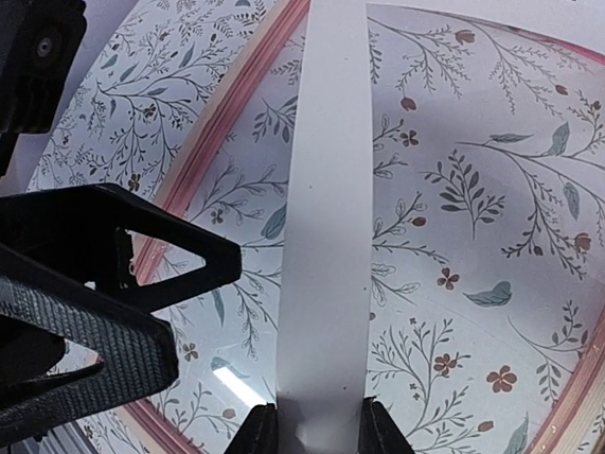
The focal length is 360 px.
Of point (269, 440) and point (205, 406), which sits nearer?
point (269, 440)

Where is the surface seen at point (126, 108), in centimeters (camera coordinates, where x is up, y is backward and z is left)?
(12.8, -34.7, 19.1)

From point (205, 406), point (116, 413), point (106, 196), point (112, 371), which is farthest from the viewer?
point (116, 413)

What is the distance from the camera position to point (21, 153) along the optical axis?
41.1 centimetres

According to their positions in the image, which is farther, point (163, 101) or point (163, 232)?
point (163, 101)

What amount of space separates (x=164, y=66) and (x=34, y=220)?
286 millimetres

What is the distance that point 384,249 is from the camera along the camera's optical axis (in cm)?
21.5

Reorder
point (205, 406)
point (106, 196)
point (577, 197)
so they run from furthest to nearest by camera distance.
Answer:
point (205, 406) > point (577, 197) > point (106, 196)

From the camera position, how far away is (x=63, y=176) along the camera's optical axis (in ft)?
1.219

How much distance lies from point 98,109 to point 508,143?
16.64 inches

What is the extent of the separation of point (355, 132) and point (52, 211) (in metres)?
0.119

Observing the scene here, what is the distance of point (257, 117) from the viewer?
27.3 cm

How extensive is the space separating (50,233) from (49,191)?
0.017m

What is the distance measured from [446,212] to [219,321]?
16.8 centimetres

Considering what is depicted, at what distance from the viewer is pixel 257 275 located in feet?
0.795

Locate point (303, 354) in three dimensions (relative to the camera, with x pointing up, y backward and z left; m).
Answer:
(-0.035, -0.095, 0.000)

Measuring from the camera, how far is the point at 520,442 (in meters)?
0.157

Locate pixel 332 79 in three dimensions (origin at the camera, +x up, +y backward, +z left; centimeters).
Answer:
(5.0, -11.6, -1.0)

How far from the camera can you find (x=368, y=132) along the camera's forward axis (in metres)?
0.110

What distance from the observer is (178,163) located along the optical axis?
0.268m

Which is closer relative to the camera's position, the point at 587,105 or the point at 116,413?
the point at 587,105

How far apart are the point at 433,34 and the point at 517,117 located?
0.091 m

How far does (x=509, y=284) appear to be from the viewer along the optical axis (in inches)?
7.16
